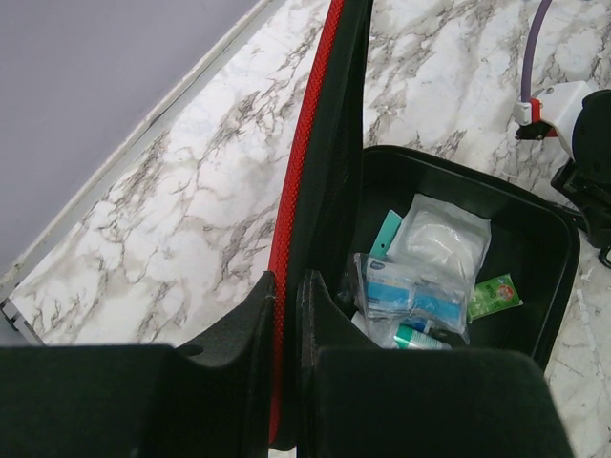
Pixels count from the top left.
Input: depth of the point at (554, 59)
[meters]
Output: About 0.462 meters from the camera.
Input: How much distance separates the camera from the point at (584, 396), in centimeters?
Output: It's 36.8 centimeters away.
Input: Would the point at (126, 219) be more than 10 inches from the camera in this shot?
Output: Yes.
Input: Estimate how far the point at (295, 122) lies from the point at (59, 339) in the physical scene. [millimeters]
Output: Approximately 413 millimeters.
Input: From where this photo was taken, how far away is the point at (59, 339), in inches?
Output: Roughly 18.6 inches.
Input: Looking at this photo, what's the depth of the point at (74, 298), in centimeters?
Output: The point at (74, 298) sits about 48.4 centimeters away.
